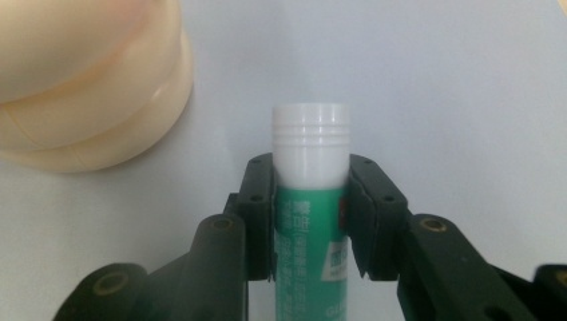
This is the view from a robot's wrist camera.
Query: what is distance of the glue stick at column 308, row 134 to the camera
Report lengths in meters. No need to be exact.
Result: Close to 0.09 meters.
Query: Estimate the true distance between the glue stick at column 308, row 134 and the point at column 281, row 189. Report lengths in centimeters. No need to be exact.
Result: My estimate is 2 centimeters.
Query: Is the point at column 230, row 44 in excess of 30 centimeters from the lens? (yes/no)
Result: No
